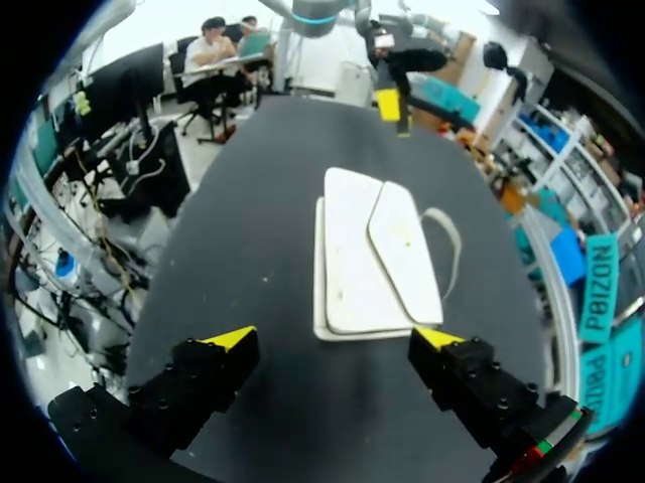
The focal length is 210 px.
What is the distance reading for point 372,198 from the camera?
0.259 meters

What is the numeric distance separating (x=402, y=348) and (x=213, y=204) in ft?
1.042

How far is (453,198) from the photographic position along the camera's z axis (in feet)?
1.335

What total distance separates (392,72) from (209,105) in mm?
2149

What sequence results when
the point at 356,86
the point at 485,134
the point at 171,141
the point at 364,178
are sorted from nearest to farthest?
the point at 364,178
the point at 171,141
the point at 356,86
the point at 485,134

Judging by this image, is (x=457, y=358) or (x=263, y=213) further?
(x=263, y=213)

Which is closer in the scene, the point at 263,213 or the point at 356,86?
the point at 263,213

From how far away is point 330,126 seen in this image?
465 millimetres

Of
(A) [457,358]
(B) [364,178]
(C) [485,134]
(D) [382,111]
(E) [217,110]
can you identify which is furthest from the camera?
(C) [485,134]

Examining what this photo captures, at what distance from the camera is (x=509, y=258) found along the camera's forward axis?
1.161ft

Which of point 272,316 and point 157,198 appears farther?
point 157,198

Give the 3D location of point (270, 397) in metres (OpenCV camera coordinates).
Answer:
(-0.061, 0.144, 0.167)

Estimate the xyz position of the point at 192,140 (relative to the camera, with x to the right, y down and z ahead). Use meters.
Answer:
(-1.361, -1.071, 1.548)

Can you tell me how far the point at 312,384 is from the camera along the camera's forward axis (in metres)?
0.183

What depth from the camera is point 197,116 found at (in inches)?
70.63

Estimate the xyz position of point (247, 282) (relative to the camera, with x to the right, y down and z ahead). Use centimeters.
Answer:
(-9.7, 3.6, 22.7)

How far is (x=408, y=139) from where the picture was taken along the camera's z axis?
1.716 feet

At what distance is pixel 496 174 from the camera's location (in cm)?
162.3

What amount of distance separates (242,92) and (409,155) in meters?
2.272

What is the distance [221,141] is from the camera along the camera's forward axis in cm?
154.7

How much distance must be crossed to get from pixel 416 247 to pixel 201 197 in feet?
1.019

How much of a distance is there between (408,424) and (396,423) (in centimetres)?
1.6

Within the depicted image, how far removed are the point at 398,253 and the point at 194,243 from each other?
0.823 feet
